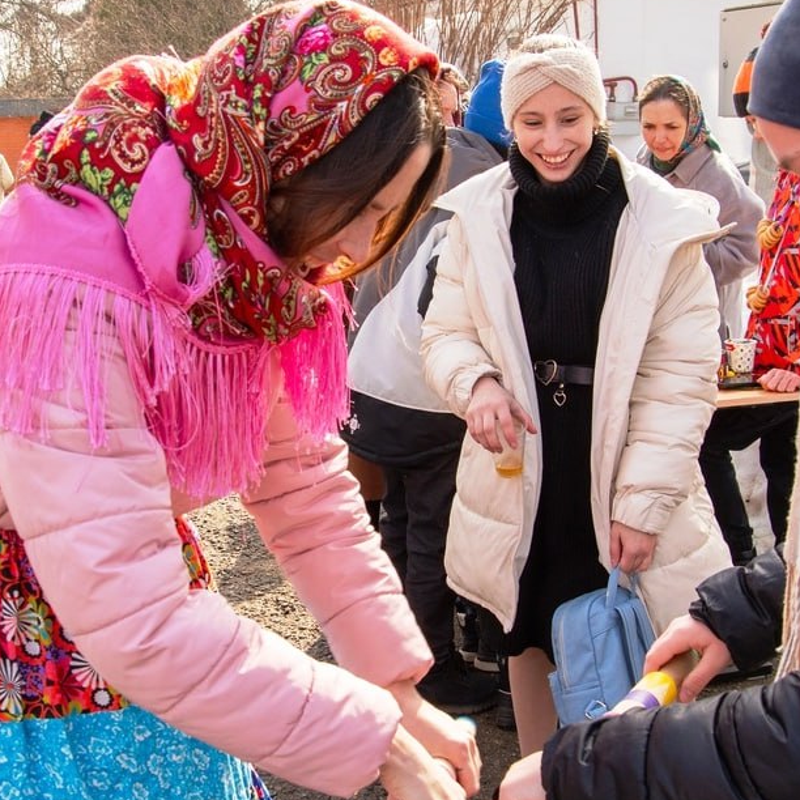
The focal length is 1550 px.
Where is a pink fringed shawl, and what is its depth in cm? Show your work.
Position in the image: (164, 249)
Endpoints: (8, 428), (370, 15)
Size in pixels = √((370 − 8)² + (428 − 15)²) = 549 px
Real size ≈ 50.7 cm
Depth = focal length × real size / size in pixels = 1550 × 50.7 / 549 = 143.1 cm
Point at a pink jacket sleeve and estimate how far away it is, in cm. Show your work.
Position in the image: (174, 624)
Endpoints: (9, 434), (365, 782)
Size in pixels = √((365 − 9)² + (782 − 434)²) = 498 px
Real size ≈ 44.3 cm
Depth = focal length × real size / size in pixels = 1550 × 44.3 / 498 = 137.9 cm
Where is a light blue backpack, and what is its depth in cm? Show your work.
Position in the image: (599, 650)
Endpoints: (569, 724), (632, 575)
Size in pixels = √((632 − 569)² + (724 − 575)²) = 162 px
Real size ≈ 24.4 cm
Depth = focal length × real size / size in pixels = 1550 × 24.4 / 162 = 233.5 cm
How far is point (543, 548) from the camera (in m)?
2.62
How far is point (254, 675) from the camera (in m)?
1.41
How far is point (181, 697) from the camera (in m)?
1.39
